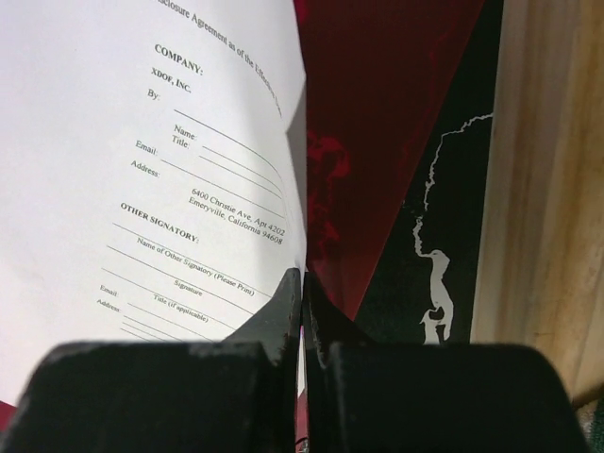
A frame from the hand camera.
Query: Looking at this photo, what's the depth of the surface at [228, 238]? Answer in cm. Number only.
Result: 16.2
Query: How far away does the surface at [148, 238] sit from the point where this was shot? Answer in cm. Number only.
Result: 16.8
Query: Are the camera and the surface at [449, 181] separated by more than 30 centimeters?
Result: No.
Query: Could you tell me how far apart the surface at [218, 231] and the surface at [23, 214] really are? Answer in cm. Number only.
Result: 9.7
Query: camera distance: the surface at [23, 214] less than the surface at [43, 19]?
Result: No.
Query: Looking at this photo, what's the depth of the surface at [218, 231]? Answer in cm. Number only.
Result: 16.2
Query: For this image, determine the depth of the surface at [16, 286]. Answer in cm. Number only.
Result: 19.1
